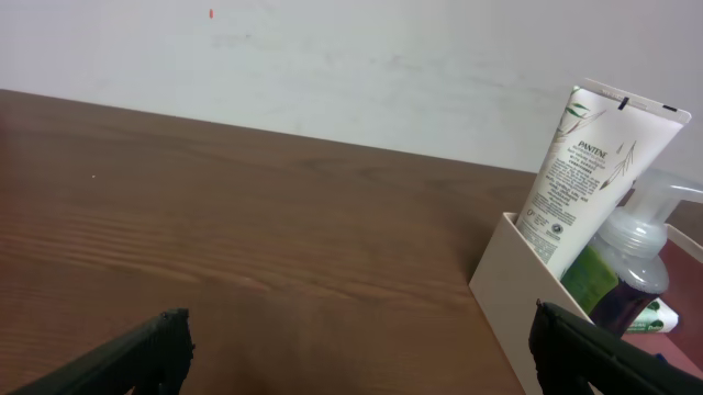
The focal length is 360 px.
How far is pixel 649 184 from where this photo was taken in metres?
0.247

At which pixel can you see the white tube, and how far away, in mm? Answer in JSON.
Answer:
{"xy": [589, 154], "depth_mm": 252}

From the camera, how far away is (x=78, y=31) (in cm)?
52.5

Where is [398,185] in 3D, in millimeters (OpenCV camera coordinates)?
(65, -18, 517)

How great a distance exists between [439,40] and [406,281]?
14.69 inches

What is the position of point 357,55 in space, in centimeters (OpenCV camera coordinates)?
(0.7, -21.8, 54.2)

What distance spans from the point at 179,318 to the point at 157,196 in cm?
35.8

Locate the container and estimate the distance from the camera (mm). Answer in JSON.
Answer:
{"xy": [516, 296], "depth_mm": 284}

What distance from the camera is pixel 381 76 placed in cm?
55.8

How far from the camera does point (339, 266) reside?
35.4 cm

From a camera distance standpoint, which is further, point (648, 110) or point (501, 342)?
point (501, 342)

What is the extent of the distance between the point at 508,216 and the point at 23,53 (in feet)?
2.365

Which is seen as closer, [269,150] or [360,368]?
[360,368]

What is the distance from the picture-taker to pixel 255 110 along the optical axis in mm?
587

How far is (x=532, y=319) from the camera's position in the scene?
267mm

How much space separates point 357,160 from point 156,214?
11.71 inches

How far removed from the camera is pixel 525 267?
10.83 inches

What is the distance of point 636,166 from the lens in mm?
232

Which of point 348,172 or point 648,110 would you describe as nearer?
point 648,110
